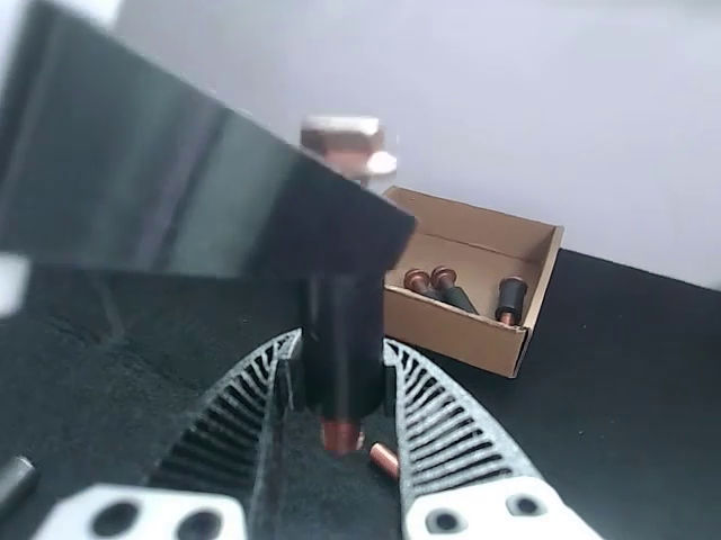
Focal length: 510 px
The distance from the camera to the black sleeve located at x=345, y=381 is 0.119 m.
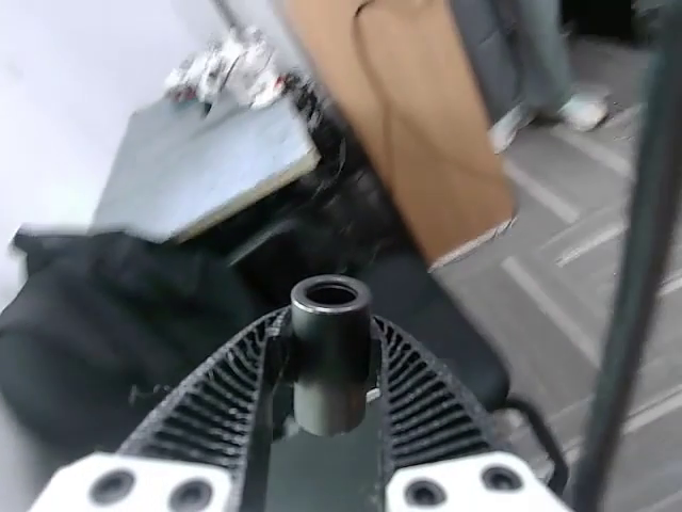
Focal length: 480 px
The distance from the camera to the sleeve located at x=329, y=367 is 0.122 m.
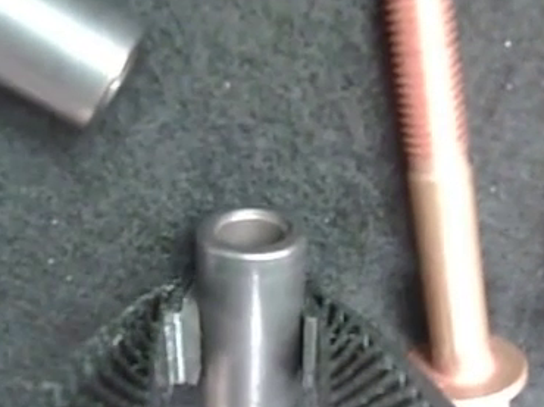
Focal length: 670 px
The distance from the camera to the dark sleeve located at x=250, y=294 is 0.111 m.
